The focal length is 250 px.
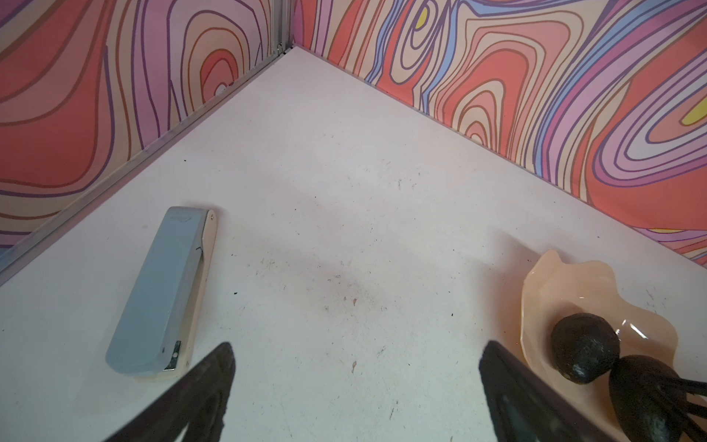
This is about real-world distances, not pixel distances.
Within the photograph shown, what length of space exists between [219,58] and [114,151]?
0.718ft

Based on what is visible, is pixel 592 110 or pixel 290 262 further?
pixel 592 110

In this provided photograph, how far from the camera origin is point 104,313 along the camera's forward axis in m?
0.235

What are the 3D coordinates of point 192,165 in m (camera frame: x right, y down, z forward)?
(-0.214, -0.069, 0.329)

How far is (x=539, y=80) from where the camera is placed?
45.1cm

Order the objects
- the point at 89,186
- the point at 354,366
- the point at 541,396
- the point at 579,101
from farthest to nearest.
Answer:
the point at 579,101, the point at 89,186, the point at 354,366, the point at 541,396

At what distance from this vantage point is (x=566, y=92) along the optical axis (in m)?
0.449

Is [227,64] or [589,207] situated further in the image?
[589,207]

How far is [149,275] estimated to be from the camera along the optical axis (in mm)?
209

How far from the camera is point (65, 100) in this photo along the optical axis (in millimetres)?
263

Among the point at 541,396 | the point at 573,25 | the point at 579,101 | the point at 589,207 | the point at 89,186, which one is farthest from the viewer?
the point at 589,207

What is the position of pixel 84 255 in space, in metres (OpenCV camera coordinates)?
(-0.271, 0.033, 0.251)

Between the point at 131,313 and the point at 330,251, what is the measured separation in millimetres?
195

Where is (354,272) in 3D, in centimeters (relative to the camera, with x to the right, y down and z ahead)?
(0.1, 6.1, 31.9)

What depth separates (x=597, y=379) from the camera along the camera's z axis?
1.071 feet

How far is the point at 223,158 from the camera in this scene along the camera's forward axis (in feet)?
1.139

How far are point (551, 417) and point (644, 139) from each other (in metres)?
0.657

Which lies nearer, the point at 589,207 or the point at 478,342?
the point at 478,342

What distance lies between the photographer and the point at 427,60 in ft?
1.612

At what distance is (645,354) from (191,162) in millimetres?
650

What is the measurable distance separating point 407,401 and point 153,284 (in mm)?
265

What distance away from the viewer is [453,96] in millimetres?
519
